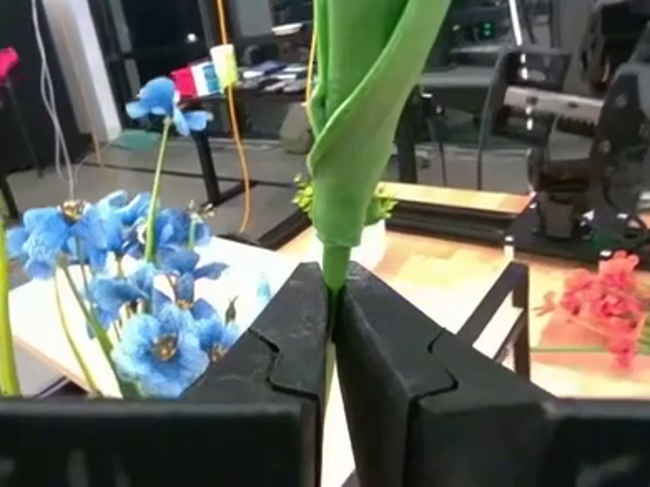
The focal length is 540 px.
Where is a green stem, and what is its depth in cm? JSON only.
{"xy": [150, 226], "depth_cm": 22.7}
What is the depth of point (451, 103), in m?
1.11
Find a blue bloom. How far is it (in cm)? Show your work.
Location: (157, 354)
Endpoints: (133, 379), (191, 320)
Size in the image = sqrt((191 - 133)^2 + (379 - 320)^2) = 83 px
Real size: about 2.8 cm
Depth = focal length * real size / size in the image = 540 * 2.8 / 83 = 18.2 cm
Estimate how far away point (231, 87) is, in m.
2.61
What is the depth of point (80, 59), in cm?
450.1
